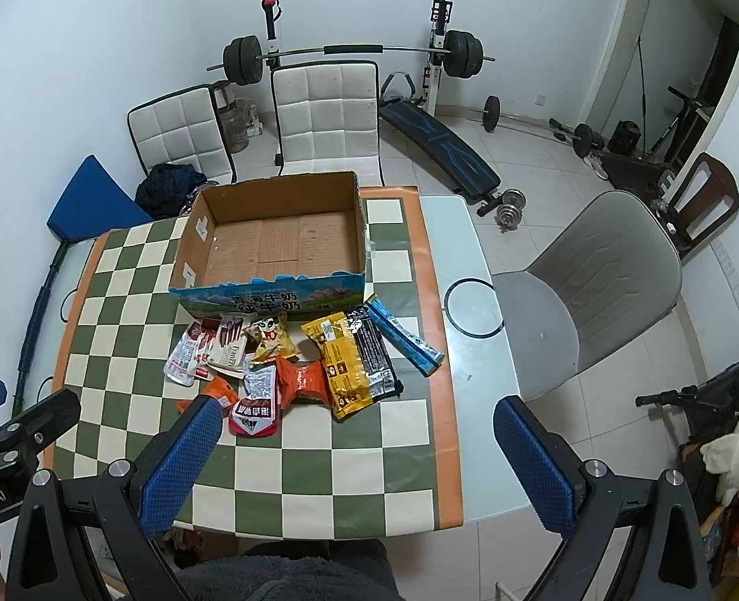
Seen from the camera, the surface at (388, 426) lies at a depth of 49.7 cm.
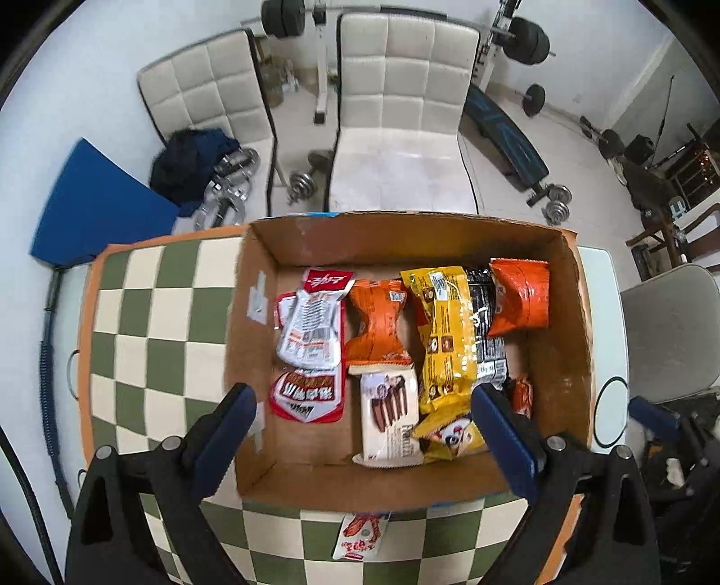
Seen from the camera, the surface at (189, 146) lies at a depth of 63.4 cm.
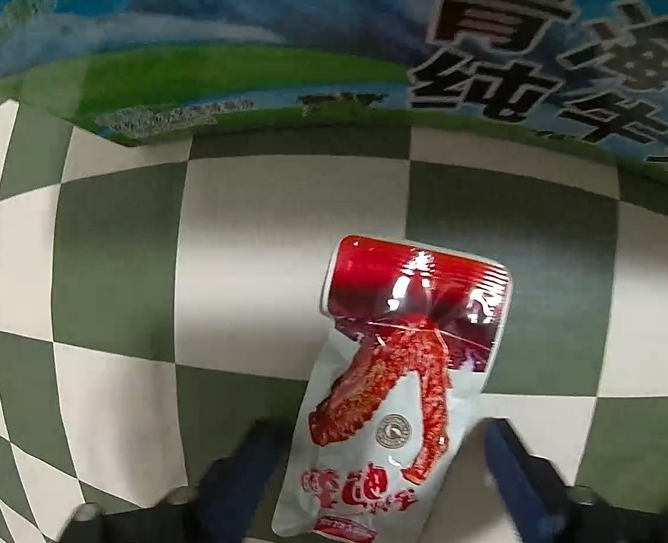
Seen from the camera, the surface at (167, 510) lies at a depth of 6.1 cm.
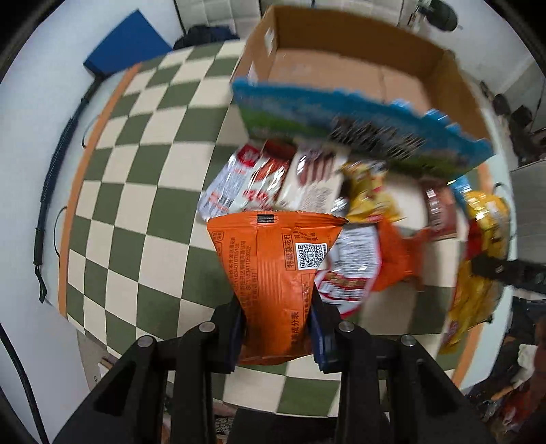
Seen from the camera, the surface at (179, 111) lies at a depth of 30.7 cm.
